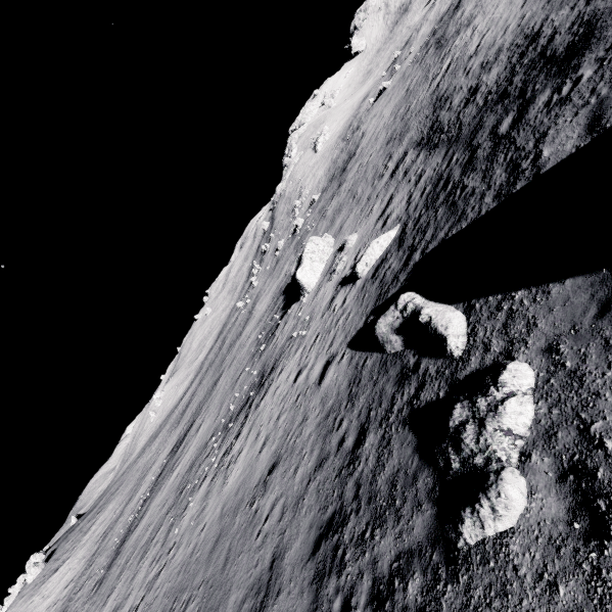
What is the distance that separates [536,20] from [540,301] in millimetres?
17634

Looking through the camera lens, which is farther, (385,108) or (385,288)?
(385,108)

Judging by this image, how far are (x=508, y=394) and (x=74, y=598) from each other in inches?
2146

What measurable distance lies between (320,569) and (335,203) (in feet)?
127

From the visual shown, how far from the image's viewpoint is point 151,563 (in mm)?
20595

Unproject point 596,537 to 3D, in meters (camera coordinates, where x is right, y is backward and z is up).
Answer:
(3.27, -3.70, -2.62)

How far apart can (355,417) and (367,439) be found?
4.27 feet

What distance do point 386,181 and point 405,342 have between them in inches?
739

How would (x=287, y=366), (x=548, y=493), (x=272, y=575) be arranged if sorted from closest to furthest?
(x=548, y=493), (x=272, y=575), (x=287, y=366)

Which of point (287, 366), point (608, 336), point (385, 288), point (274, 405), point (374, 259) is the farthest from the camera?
point (287, 366)

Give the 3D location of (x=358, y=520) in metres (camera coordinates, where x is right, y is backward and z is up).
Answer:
(1.19, -7.44, -4.90)

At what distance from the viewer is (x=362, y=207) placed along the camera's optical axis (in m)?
27.5

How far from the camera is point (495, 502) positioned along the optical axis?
15.6ft

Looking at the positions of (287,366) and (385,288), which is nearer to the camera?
(385,288)

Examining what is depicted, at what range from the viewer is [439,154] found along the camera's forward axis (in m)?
17.1

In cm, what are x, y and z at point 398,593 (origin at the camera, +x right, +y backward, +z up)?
(157, -552, -486)

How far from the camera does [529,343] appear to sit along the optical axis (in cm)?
588

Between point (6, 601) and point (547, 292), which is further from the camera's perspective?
point (6, 601)

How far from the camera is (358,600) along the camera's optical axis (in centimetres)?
621

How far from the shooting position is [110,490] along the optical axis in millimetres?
72030

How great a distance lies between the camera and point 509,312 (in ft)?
22.1

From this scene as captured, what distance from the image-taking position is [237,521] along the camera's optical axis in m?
13.5

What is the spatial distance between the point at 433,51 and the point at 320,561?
159ft
